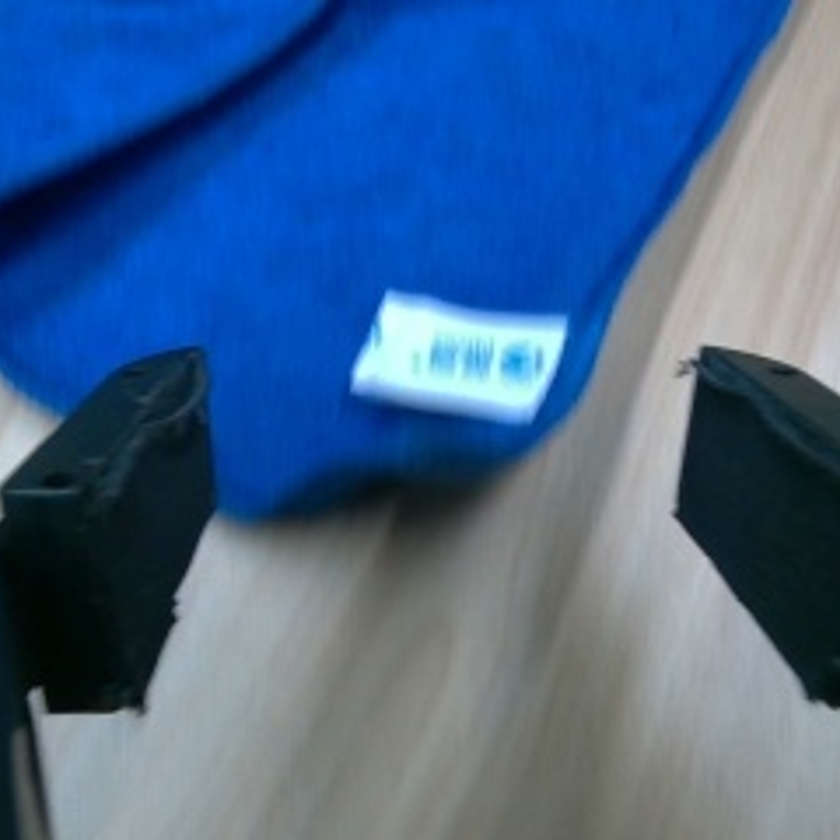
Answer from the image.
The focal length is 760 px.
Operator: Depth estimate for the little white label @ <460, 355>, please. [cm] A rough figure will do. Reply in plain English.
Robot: It's roughly 15 cm from the lens.
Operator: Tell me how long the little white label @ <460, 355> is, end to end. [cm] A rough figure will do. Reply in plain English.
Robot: I'd say 4 cm.
